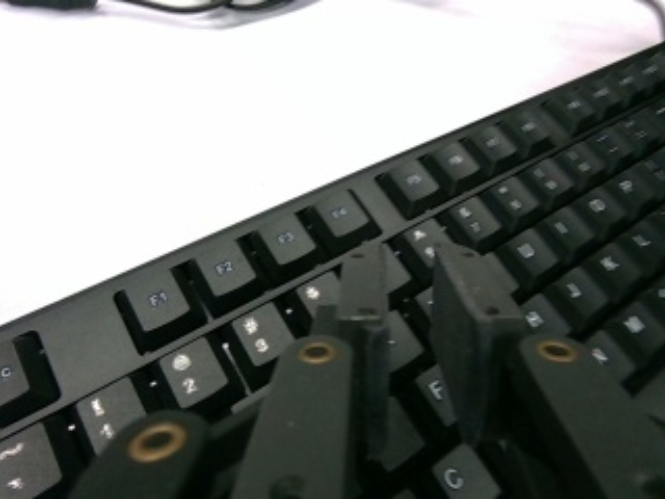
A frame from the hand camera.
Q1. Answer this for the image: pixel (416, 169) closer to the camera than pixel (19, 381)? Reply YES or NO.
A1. NO

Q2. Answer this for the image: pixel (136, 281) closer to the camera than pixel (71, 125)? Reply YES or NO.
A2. YES

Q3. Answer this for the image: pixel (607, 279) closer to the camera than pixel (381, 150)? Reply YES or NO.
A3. YES

